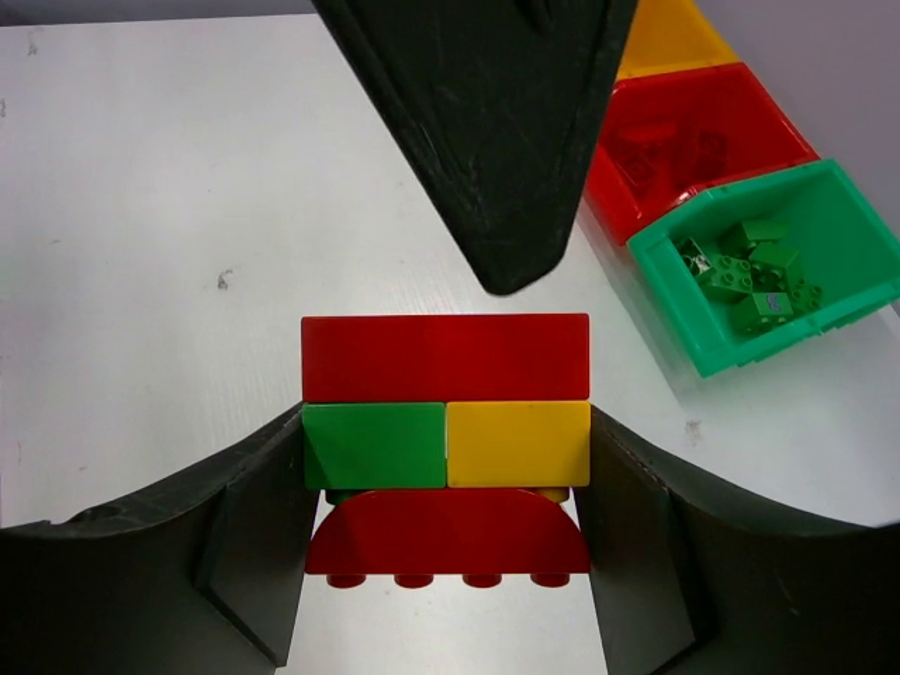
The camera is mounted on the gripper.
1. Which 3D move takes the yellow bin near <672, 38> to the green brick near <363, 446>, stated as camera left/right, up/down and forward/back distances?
24 centimetres left, then 31 centimetres down, then 41 centimetres back.
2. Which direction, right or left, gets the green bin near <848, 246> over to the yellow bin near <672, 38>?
Left.
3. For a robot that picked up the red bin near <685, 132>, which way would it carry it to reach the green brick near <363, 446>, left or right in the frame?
Left.
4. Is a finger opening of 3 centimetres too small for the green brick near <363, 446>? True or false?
False.
